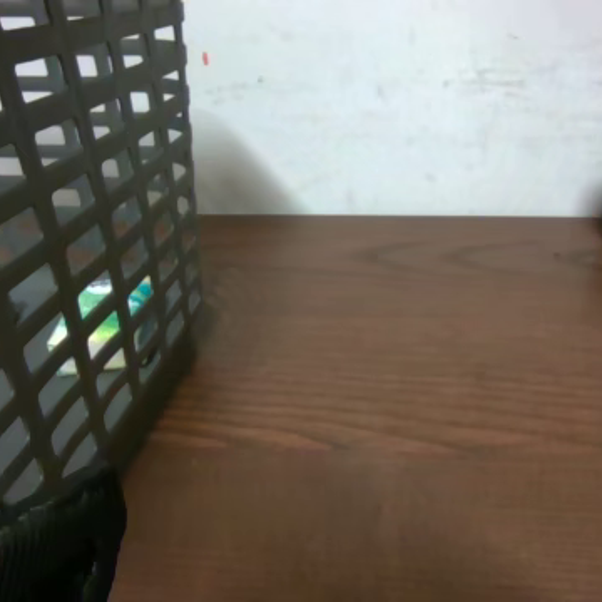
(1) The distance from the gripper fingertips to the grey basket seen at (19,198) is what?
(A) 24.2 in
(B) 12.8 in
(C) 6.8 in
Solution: (C) 6.8 in
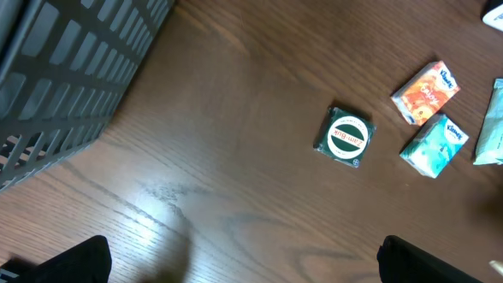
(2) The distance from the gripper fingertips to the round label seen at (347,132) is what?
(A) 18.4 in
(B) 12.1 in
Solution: (B) 12.1 in
